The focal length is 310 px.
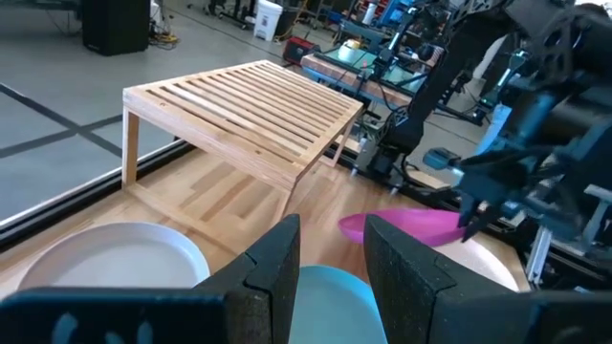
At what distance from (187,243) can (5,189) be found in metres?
1.57

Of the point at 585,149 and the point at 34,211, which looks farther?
the point at 34,211

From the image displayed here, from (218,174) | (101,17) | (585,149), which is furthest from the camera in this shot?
(101,17)

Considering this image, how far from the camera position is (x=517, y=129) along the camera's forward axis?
33.0cm

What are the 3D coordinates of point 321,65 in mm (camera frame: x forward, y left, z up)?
(1588, -70, 562)

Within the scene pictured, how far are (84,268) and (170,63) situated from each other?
3.45m

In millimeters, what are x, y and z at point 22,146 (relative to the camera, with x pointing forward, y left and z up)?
(1655, 1544, 152)

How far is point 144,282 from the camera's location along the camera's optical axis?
14.57 inches

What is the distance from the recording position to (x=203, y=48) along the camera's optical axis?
4.11m

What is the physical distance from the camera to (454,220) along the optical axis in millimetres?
439

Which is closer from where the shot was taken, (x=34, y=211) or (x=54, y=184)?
(x=34, y=211)

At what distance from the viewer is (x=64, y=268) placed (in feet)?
1.15

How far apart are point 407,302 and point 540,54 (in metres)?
0.36

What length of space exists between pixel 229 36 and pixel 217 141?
5.08 meters

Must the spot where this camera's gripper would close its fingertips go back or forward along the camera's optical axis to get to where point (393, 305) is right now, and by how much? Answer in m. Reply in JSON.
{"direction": "back", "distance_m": 0.030}

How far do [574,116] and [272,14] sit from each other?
4888 mm

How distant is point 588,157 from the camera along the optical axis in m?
0.28

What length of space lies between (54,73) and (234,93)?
274.1 cm

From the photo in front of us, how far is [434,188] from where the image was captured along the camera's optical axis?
0.79 meters

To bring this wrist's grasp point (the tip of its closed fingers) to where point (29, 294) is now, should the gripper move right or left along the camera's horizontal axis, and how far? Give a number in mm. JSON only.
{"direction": "left", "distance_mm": 41}

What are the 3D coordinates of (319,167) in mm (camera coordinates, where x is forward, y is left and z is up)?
(744, -28, 17)

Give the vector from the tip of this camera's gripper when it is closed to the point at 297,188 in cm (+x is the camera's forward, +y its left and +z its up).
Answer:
(53.2, 3.1, -1.0)

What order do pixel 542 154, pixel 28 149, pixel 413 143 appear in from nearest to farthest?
1. pixel 542 154
2. pixel 413 143
3. pixel 28 149

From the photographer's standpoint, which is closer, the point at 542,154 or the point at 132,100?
the point at 542,154

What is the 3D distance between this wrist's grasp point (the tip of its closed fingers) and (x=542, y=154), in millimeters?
307

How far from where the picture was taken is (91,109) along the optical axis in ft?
7.06

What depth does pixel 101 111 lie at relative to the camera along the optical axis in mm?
2174
